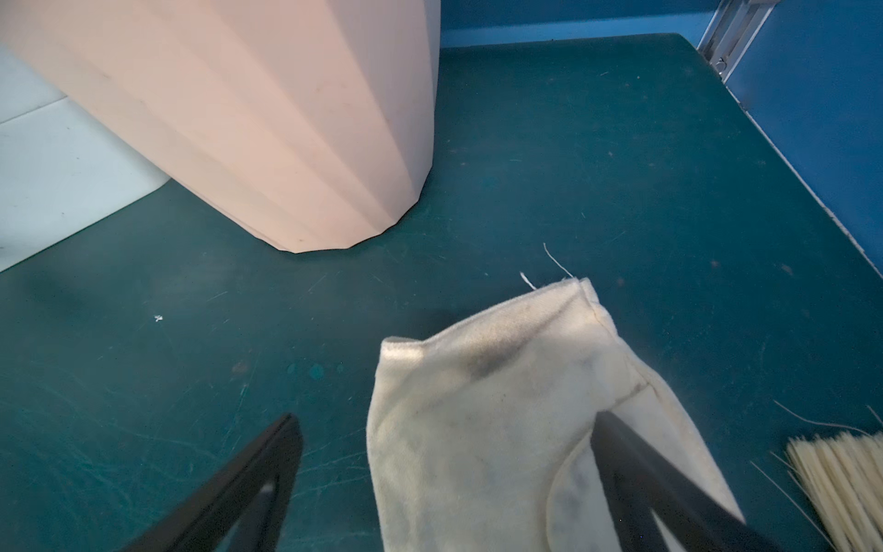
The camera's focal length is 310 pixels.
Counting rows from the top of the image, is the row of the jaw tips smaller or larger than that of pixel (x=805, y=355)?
Larger.
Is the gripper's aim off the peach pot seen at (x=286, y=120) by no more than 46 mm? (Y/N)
N.
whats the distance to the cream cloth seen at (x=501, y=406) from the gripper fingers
63 mm.
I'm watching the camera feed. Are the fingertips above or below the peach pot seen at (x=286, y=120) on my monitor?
Below.
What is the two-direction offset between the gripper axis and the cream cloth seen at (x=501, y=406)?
24 mm right, 38 mm down.
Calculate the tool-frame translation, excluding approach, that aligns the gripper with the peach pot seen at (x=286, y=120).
70 mm left, 80 mm up.
